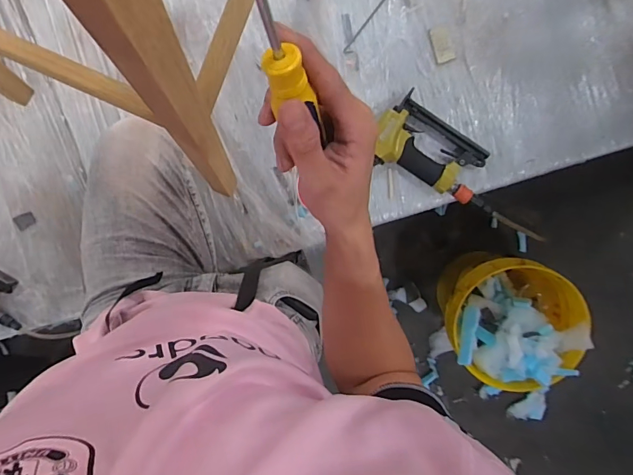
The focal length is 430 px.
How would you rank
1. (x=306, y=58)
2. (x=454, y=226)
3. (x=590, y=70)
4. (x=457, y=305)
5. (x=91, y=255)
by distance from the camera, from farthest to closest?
(x=454, y=226), (x=457, y=305), (x=590, y=70), (x=91, y=255), (x=306, y=58)

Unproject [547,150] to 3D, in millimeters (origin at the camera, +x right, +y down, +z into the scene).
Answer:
(400, -151, 744)

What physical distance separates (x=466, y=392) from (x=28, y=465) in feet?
4.746

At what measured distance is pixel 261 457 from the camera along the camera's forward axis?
0.745 ft

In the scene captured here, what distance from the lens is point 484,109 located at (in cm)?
74.8

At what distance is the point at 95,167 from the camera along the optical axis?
0.653m

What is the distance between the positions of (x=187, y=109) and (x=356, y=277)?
0.212 meters

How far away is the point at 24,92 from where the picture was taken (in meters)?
0.651

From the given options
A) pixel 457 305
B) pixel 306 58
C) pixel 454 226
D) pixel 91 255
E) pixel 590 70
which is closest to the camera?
pixel 306 58

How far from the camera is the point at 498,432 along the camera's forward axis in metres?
1.469

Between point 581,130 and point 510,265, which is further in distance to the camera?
point 510,265

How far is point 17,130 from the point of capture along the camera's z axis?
2.616 ft

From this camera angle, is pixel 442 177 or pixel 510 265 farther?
pixel 510 265

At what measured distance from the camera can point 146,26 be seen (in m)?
0.272

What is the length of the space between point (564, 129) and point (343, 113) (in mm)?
640

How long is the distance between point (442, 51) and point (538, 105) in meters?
0.189

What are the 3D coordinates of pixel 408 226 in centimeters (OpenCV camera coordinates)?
(29.1, -3.6, 135.1)

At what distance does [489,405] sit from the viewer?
143.9 centimetres

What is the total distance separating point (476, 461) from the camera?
247 mm

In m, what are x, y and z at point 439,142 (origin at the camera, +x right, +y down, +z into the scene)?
(0.215, -0.166, 0.749)

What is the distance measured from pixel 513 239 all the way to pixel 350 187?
3.931 ft

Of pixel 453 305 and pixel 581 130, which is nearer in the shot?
pixel 581 130

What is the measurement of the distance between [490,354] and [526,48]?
71.2cm
